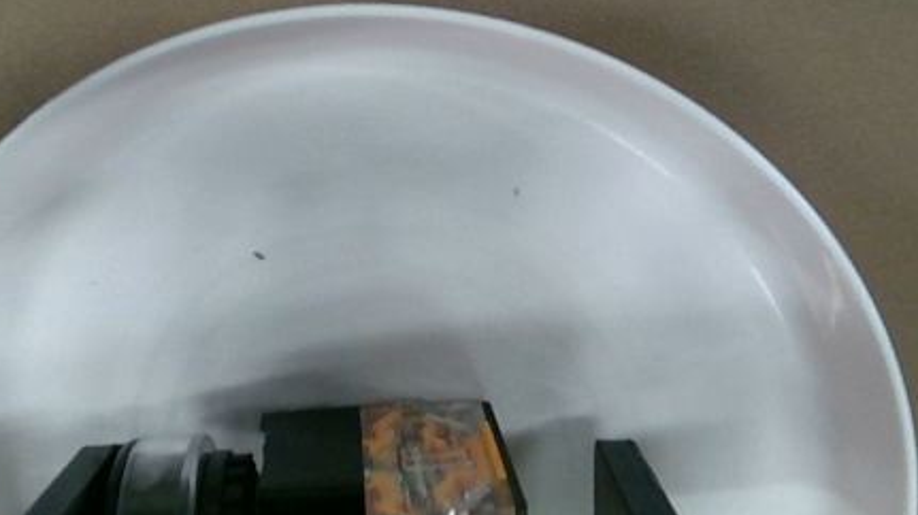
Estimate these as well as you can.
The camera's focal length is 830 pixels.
Are the gripper fingertips closer than 0.03 m to the plate near x=320, y=205?
Answer:
No
